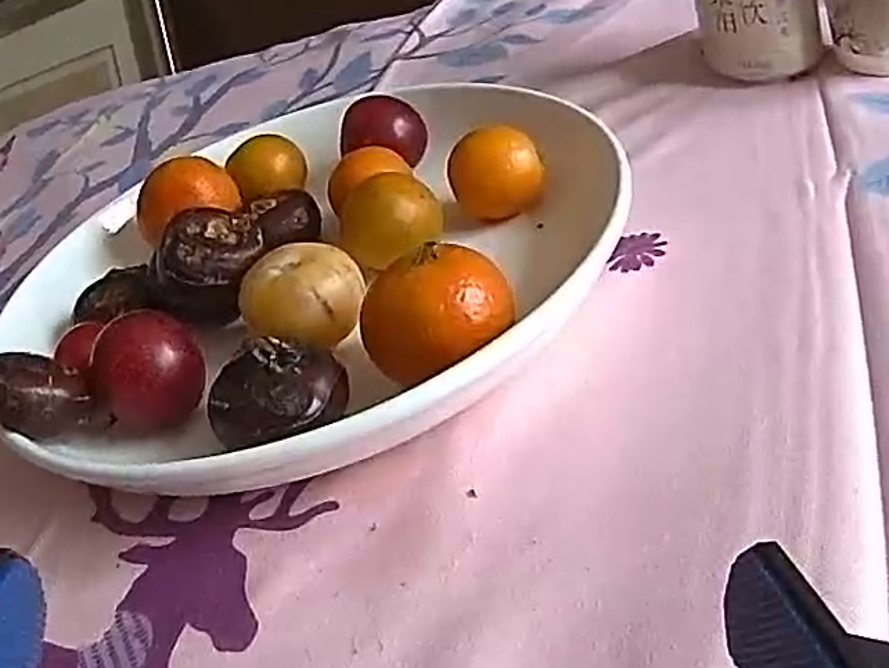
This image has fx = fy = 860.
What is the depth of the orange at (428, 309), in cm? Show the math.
Physical size ≈ 4.5 cm
Opposite edges: (367, 350), (496, 265)
Size in pixels = √((496 − 367)² + (350 − 265)²) = 154 px
Depth = focal length × physical size / size in pixels = 860 × 4.5 / 154 = 25.1 cm
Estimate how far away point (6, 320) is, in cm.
33.3
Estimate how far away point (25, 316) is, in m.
0.341
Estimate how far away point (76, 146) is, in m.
0.614
